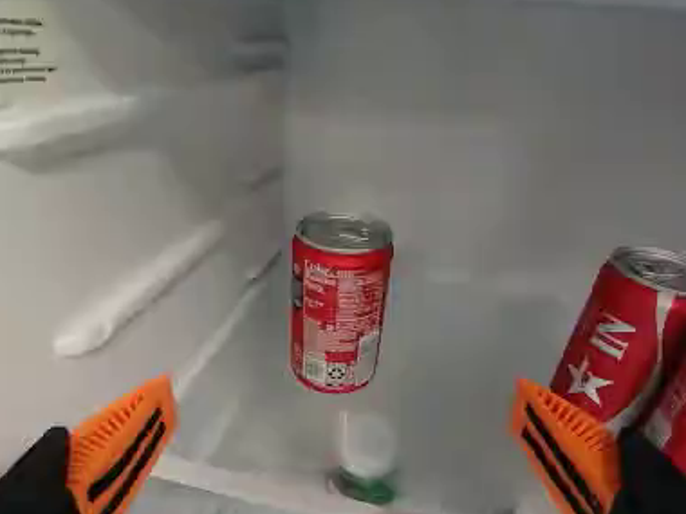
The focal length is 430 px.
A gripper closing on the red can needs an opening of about 0.056 m.
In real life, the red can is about 0.109 m long.
